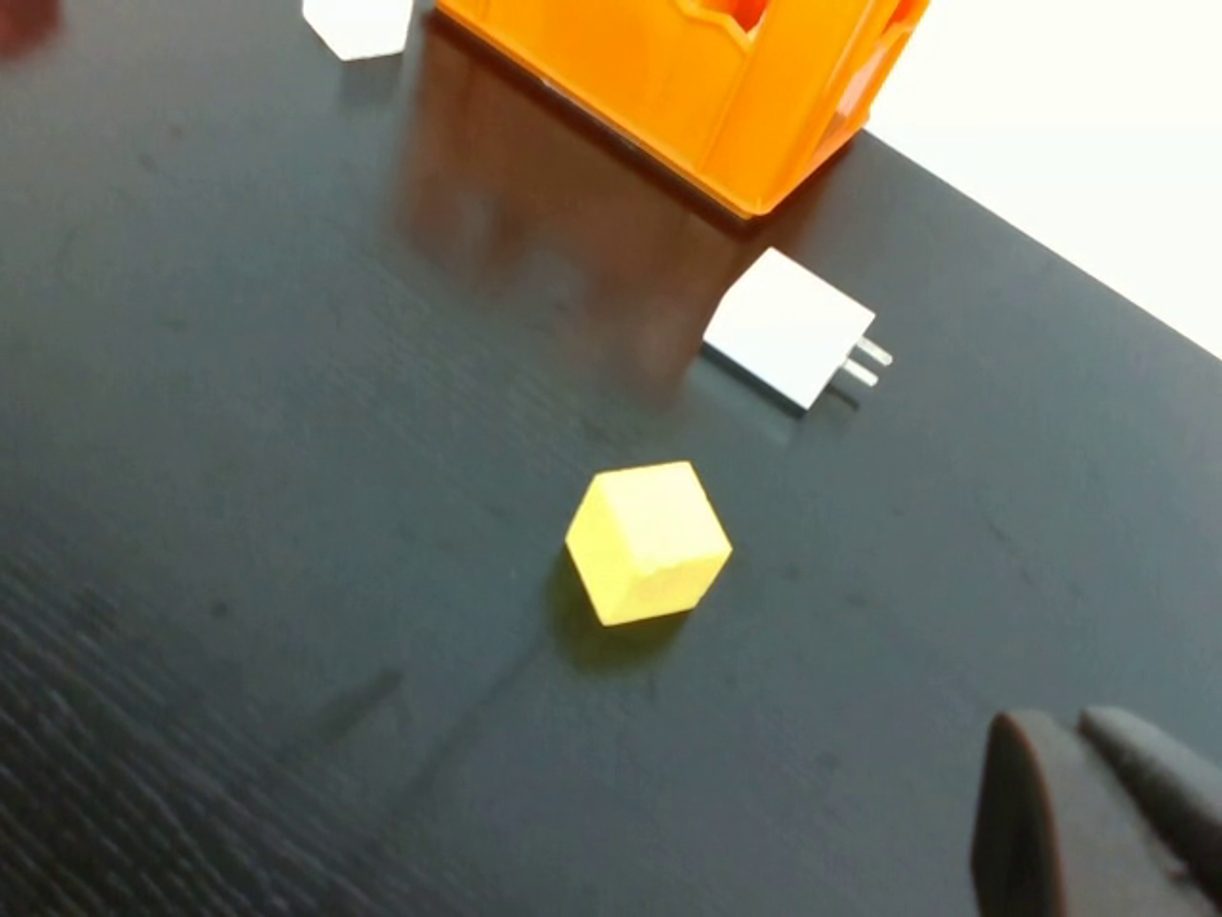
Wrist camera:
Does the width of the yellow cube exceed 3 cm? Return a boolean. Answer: True
